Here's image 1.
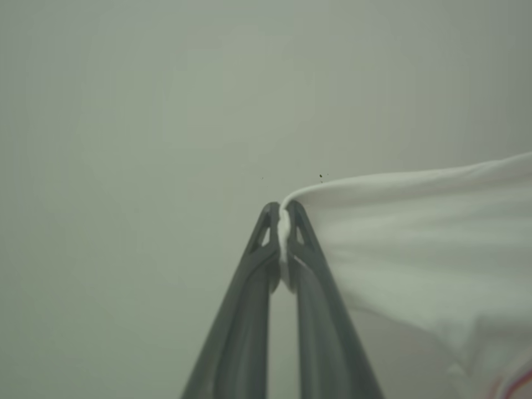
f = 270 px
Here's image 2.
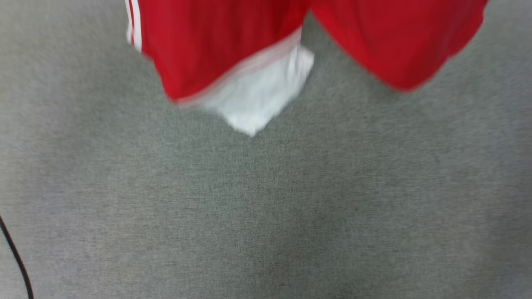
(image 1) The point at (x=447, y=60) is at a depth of 327mm.
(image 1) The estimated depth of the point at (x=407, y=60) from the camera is 339mm.
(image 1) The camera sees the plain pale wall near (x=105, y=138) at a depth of 348mm.
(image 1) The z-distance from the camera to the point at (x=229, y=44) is 345mm.
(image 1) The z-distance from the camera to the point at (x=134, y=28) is 346mm.
